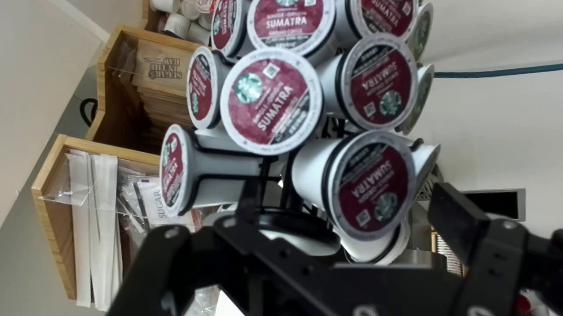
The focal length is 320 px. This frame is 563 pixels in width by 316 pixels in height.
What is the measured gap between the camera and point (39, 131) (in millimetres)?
355

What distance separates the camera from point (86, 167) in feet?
0.991

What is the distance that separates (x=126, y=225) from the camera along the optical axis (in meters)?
0.336

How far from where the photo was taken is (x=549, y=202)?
2.743ft

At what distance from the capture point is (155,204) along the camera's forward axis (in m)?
0.316

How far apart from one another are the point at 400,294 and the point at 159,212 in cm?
28.1

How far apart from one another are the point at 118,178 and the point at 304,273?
279 mm

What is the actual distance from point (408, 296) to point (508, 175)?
32.47 inches

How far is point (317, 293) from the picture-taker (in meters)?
0.074

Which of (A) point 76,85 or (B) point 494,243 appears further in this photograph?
(A) point 76,85

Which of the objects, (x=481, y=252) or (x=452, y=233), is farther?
(x=452, y=233)

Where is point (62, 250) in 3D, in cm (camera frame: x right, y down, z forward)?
(-22.3, 9.2, 32.6)

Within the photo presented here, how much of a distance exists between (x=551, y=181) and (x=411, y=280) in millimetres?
864

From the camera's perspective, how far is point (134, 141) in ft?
1.465

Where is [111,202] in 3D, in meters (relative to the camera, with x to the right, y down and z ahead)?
(-0.171, 0.043, 0.320)

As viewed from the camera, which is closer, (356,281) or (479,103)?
(356,281)

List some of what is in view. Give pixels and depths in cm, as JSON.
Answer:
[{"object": "wooden organizer", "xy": [115, 151], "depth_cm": 29.4}]

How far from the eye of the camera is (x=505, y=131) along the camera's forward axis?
1.982 ft
